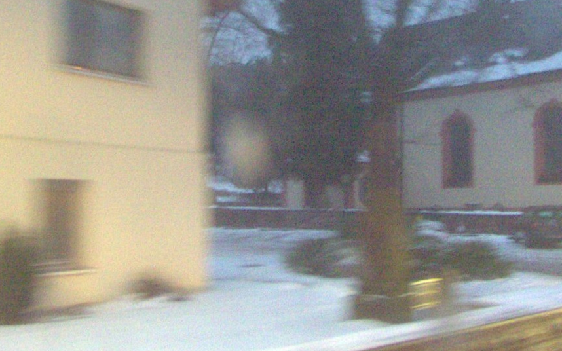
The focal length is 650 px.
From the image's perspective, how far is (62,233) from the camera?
9.33 meters

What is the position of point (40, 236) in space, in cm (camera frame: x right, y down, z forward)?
(-327, 80, 872)

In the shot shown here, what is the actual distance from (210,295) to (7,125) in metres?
3.91

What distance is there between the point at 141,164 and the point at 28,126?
1.93m

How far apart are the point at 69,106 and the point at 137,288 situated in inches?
111

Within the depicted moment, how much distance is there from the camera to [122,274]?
386 inches

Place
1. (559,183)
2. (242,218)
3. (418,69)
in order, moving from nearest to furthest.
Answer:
(418,69), (559,183), (242,218)

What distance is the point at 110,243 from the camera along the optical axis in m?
9.63

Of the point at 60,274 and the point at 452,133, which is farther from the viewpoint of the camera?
the point at 452,133

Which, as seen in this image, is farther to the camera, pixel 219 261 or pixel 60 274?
pixel 219 261

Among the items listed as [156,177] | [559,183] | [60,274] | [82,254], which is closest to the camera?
[60,274]

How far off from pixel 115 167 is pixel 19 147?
156cm

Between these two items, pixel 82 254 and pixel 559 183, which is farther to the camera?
pixel 559 183

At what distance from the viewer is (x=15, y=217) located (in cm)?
846

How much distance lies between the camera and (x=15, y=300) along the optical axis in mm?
7968

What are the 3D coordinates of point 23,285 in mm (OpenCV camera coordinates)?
(-3225, 1321, 8013)

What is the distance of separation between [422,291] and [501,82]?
1267 inches

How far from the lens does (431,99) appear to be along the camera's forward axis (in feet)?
132

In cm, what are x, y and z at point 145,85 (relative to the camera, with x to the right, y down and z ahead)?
(-215, -137, 1032)

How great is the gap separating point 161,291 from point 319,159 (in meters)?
25.0

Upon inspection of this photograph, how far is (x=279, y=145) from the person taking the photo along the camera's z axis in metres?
38.0

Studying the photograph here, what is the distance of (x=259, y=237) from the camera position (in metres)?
29.1

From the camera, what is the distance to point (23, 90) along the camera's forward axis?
28.6ft
